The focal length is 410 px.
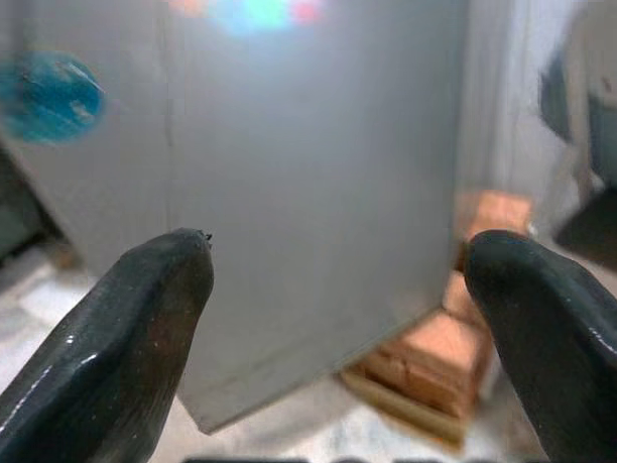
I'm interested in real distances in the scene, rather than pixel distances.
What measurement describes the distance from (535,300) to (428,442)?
836 millimetres

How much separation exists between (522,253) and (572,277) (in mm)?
12

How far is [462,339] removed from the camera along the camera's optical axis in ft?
2.415

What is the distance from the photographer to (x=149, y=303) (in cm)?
6.8

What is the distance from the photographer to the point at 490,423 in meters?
0.798

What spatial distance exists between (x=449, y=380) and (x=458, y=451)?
0.160 metres

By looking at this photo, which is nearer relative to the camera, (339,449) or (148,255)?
(148,255)

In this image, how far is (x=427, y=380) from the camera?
0.728 m

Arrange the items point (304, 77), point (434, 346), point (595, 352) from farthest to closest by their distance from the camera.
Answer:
1. point (434, 346)
2. point (304, 77)
3. point (595, 352)

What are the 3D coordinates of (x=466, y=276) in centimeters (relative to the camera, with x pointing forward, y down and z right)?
(10.2, 1.1, 4.0)

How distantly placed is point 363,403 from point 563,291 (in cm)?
87.3

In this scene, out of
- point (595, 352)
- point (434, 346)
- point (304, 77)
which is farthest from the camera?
point (434, 346)

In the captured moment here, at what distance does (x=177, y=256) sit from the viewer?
0.082m

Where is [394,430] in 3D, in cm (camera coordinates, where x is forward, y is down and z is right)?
(81.5, 39.6, 17.2)

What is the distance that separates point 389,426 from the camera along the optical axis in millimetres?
823

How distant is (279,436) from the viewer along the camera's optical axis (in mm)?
844

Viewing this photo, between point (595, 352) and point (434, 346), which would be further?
point (434, 346)

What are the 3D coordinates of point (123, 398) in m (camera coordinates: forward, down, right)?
(0.063, 0.026, -0.028)

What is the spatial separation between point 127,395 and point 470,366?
737mm

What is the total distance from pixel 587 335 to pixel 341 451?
2.788 ft

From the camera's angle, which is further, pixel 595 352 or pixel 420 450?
pixel 420 450

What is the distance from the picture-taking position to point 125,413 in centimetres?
6.4

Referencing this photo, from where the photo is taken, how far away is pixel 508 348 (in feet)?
0.279
